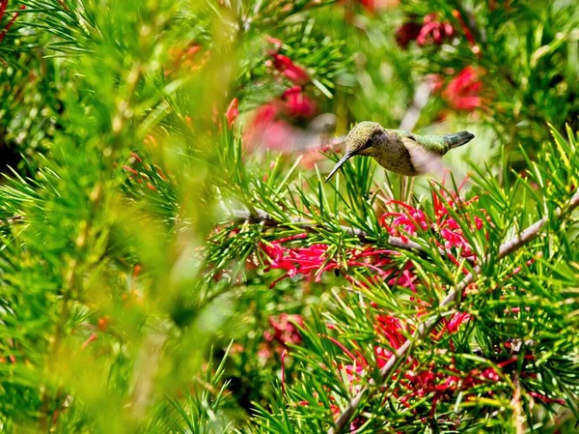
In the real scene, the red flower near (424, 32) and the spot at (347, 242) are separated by 11.5 inches, point to point.
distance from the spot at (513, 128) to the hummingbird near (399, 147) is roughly 3.7 inches
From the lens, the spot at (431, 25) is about 30.4 inches away.
